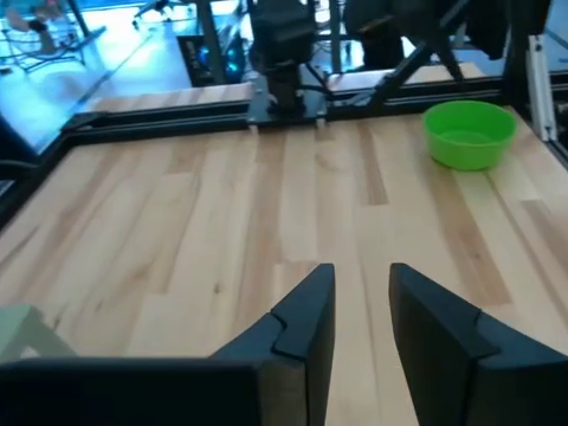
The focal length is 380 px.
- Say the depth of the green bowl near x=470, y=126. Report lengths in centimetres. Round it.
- 54 centimetres.
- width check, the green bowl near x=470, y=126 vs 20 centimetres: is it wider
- No.
